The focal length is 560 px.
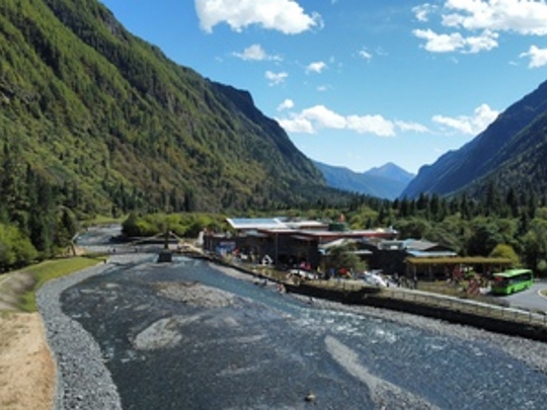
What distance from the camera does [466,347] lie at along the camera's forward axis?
46.1 metres

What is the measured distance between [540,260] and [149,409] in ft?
205

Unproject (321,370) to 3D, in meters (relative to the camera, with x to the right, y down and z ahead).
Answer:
(3.43, 11.79, 40.25)

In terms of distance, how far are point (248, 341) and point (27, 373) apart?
59.5 feet

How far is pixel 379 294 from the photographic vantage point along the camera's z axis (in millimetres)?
64423

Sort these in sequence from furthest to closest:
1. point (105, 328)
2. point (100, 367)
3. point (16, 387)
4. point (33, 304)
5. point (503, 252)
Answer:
point (503, 252), point (33, 304), point (105, 328), point (100, 367), point (16, 387)

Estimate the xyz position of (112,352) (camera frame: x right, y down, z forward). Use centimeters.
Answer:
(-1278, 1178, 4476)

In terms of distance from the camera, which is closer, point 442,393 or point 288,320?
point 442,393

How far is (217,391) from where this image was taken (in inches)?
1404

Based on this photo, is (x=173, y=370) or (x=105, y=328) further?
(x=105, y=328)

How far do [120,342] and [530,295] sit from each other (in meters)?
42.6

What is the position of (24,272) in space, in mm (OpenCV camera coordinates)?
(-34914, 9536, 78812)

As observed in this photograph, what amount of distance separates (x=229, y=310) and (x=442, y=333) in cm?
2285

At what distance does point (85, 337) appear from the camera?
4895 cm

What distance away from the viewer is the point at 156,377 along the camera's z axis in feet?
127

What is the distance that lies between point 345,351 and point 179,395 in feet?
50.2

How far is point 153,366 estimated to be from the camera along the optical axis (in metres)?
41.0

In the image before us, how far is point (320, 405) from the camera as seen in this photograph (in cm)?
3328

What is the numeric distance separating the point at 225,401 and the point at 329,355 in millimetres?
12412

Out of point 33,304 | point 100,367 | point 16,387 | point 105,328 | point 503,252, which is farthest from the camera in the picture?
point 503,252

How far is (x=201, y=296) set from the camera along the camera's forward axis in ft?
231

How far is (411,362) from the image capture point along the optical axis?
42031 mm

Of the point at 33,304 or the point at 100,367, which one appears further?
the point at 33,304
